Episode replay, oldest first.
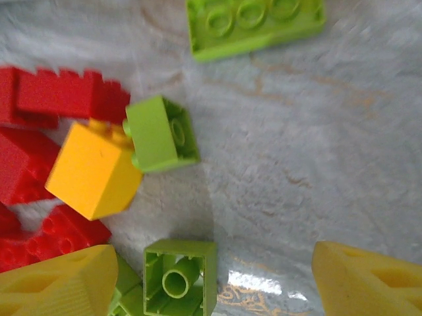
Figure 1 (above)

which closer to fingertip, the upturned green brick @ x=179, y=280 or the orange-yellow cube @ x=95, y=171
upturned green brick
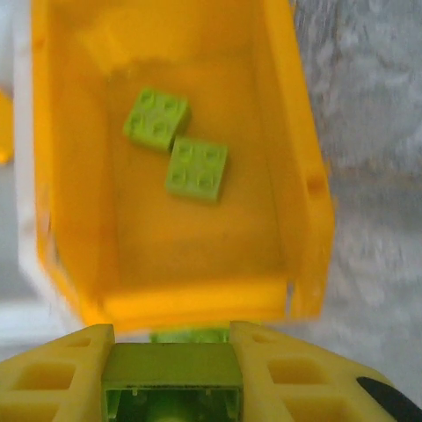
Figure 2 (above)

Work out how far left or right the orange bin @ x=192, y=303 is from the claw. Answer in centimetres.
1.2 to the right
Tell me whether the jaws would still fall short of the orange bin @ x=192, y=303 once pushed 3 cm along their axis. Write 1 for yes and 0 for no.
1
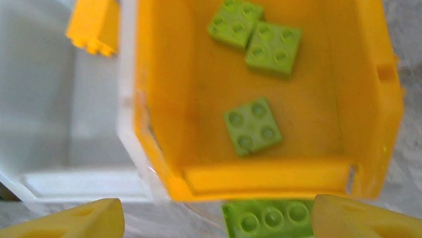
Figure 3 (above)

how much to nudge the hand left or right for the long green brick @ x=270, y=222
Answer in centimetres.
3.5 to the right
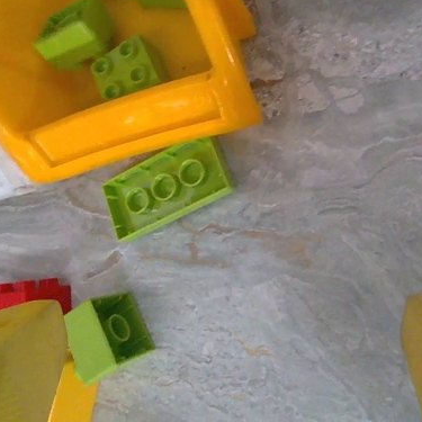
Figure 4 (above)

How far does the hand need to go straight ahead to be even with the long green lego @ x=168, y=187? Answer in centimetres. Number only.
11.9
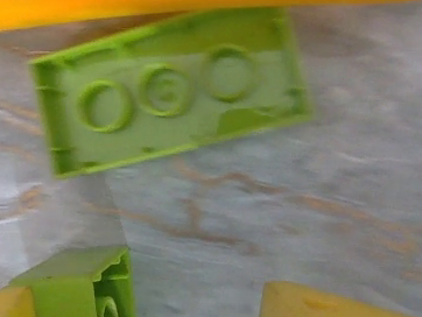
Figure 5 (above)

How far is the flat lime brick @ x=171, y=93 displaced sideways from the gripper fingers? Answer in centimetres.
0.6 to the right
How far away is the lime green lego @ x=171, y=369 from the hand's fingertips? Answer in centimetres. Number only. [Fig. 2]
2.1
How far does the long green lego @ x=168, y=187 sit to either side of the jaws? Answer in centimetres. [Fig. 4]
3.0 to the left
